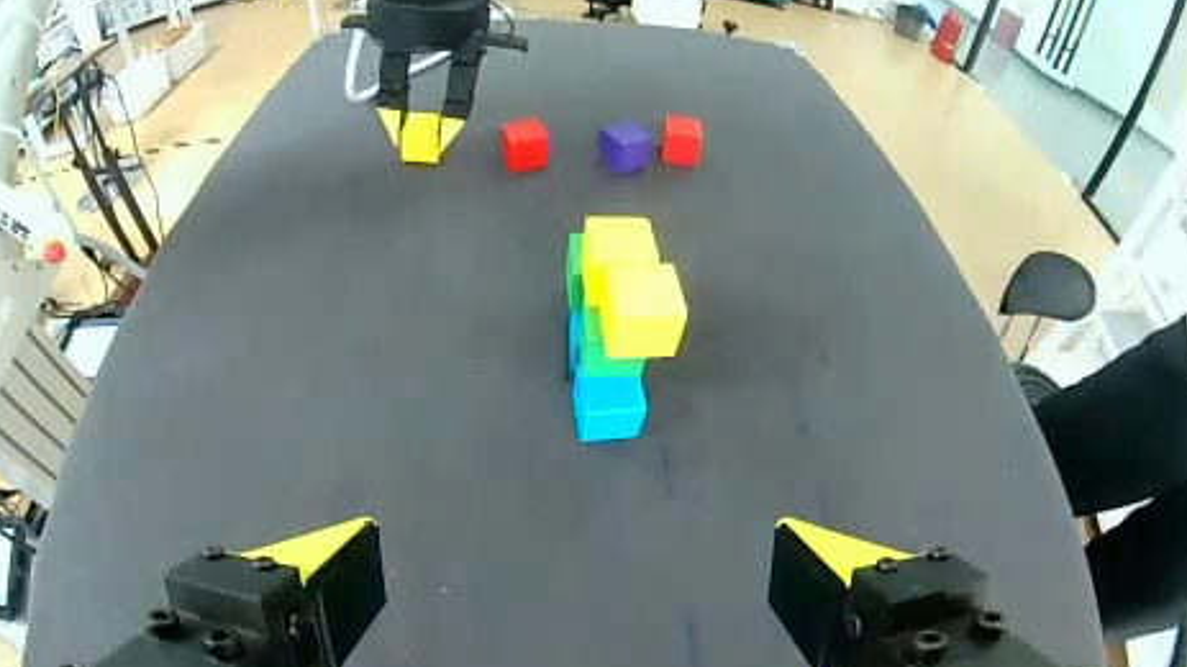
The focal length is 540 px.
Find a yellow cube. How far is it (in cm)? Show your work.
Pixel: (644, 306)
Endpoints: (644, 262), (644, 357)
Size in the image = 357 - 262 = 95 px
Real size ≈ 4.0 cm
Depth = focal length · real size / size in the image = 540 · 4.0 / 95 = 22.7 cm
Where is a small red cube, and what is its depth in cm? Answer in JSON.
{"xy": [524, 137], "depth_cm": 39.7}
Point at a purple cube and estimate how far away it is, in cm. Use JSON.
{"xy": [621, 144], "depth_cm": 40.1}
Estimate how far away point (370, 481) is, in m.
0.248
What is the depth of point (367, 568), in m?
0.094
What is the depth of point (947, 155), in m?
2.118
